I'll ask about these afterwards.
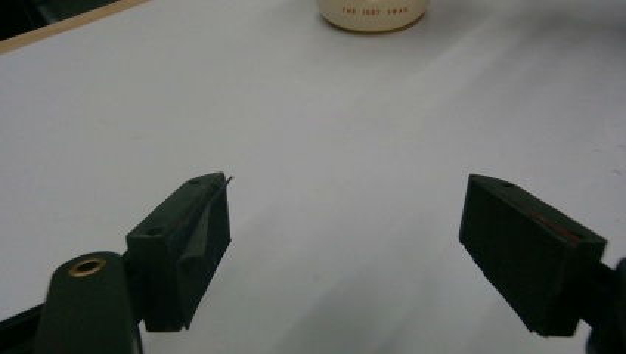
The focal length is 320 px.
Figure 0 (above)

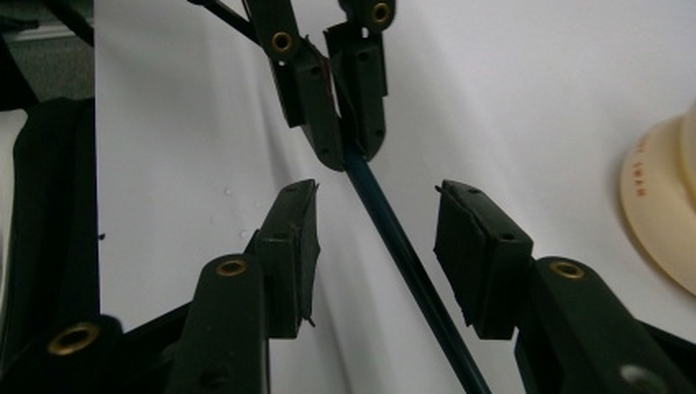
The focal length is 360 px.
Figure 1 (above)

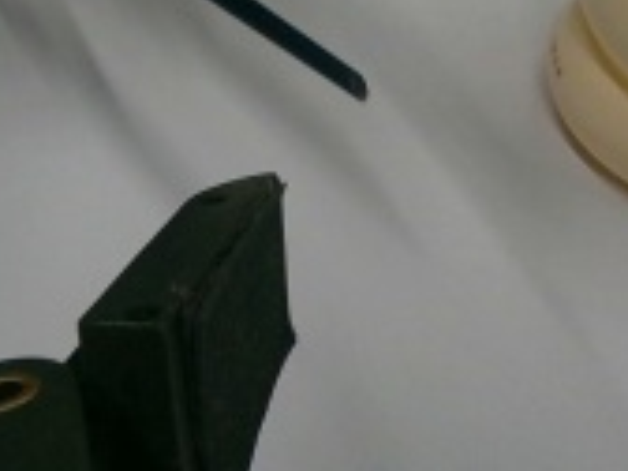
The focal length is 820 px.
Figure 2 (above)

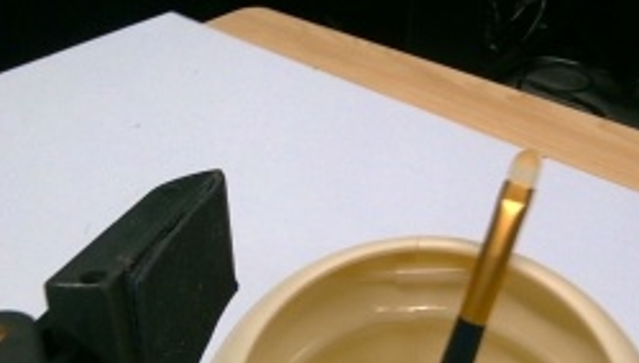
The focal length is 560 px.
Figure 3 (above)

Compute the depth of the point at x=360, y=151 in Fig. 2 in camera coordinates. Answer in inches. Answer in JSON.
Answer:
{"value_in": 10}
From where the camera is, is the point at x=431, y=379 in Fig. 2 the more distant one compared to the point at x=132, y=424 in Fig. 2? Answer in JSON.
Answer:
{"value": true}
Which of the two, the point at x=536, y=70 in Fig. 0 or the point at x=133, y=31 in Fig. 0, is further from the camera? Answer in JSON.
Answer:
{"value": "point at x=133, y=31 in Fig. 0"}
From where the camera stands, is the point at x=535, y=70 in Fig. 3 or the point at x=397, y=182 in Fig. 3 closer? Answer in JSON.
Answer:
{"value": "point at x=397, y=182 in Fig. 3"}
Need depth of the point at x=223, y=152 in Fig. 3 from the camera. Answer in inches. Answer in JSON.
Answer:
{"value_in": 14}
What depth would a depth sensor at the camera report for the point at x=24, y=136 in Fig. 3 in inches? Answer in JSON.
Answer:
{"value_in": 16}
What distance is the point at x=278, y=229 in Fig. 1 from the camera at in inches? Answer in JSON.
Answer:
{"value_in": 3}
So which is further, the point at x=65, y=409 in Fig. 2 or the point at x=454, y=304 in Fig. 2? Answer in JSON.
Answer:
{"value": "point at x=454, y=304 in Fig. 2"}
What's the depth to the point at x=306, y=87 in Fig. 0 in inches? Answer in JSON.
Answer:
{"value_in": 9}
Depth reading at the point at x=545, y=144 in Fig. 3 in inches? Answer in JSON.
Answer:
{"value_in": 15}
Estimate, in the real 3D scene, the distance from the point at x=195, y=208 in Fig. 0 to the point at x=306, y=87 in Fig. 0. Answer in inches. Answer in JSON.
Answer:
{"value_in": 7}
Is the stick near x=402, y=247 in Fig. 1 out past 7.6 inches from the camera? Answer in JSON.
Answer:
{"value": false}
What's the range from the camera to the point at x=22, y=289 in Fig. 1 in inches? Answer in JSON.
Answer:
{"value_in": 5}
